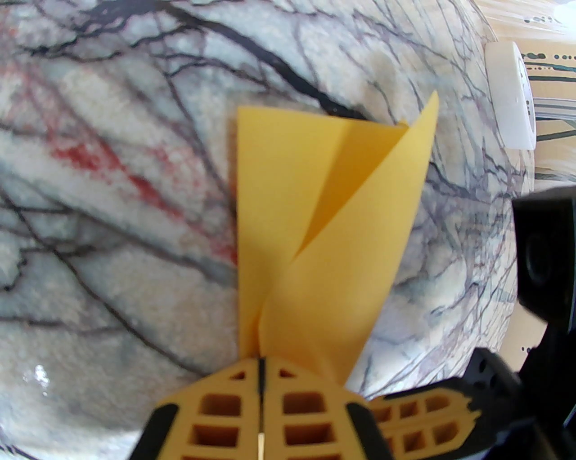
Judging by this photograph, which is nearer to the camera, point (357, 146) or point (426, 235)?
point (357, 146)

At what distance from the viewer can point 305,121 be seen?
0.282 ft

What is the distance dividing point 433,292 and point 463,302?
7.3 centimetres

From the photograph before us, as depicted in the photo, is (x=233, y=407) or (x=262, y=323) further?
(x=262, y=323)

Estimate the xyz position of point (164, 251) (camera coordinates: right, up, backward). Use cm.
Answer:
(-2.4, -0.8, -7.3)

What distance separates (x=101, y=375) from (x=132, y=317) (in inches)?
0.87

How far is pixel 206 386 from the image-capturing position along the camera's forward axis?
0.07 metres

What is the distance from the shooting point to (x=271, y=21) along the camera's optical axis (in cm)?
7.8

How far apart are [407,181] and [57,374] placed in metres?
0.13

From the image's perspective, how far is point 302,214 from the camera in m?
0.09

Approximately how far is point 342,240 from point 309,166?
0.03 metres

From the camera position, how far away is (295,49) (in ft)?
0.27

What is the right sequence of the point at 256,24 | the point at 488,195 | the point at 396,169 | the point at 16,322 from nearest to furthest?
the point at 16,322 < the point at 256,24 < the point at 396,169 < the point at 488,195

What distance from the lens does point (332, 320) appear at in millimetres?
99

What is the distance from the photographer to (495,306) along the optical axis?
0.28 metres

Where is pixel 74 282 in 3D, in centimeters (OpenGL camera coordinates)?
(-4.6, -1.5, -6.2)

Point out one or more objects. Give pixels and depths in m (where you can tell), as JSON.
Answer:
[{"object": "tape roll", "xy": [513, 94]}, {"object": "paper plane", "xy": [315, 215], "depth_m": 0.092}]

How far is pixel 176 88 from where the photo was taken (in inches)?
2.69
